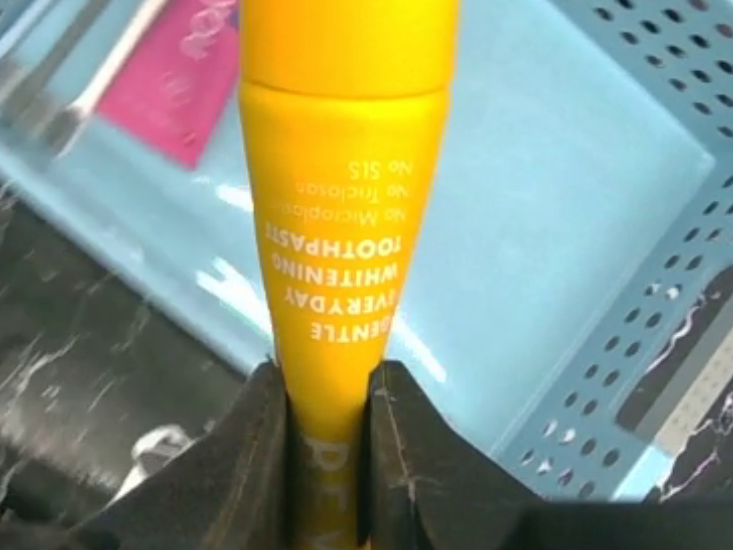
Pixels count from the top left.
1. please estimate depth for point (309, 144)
107 millimetres
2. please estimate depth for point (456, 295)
374 millimetres
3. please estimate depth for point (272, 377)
129 millimetres
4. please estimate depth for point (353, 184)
109 millimetres
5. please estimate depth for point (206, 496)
85 millimetres
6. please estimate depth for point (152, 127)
339 millimetres
